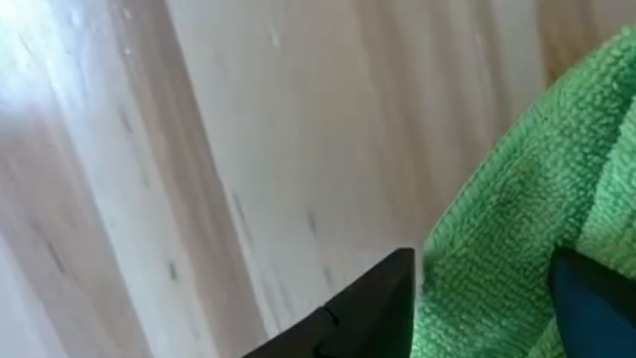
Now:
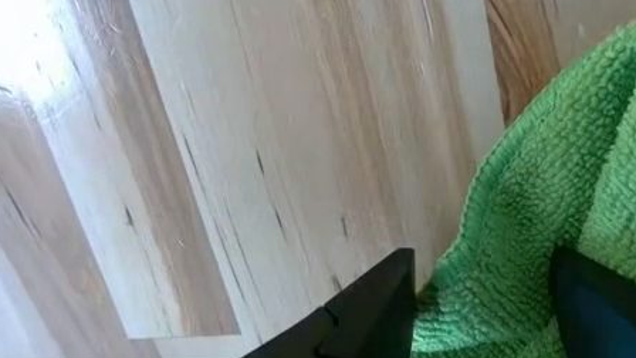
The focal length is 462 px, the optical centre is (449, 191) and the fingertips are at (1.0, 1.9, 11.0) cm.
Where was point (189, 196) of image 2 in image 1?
[220, 199]
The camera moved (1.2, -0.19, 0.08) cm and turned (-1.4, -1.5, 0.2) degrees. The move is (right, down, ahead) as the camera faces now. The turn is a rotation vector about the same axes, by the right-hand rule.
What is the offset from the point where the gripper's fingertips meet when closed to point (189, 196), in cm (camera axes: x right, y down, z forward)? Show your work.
In image 1: (220, 199)
Lens distortion: small
With the camera's turn undone = (220, 199) rotated by (1.4, 1.5, -0.2) degrees = (235, 188)
Shift in x = 235 - 189 = 46 px
Pixels from centre = 235 - 449 = -214 px
Depth = (focal length × move right - pixels from centre × move ahead) / shift = (462 × 1.2 - (-214) × 0.08) / 46 = (554.4 - (-17.12)) / 46 = 571.52 / 46 = 12.4 cm
Right of the camera = (x - centre x) × depth / focal length = (189 - 449) × 12.4 / 462 = -7.0 cm
Down from the camera = (y - centre y) × depth / focal length = (196 - 191) × 12.4 / 462 = 0.1 cm
From the fingertips = (right, down, depth) - fingertips = (-7.0, 0.1, 12.4) - (1.0, 1.9, 11.0) = (-8.0, -1.8, 1.4) cm
If I closed now, would that point be between the fingertips? no
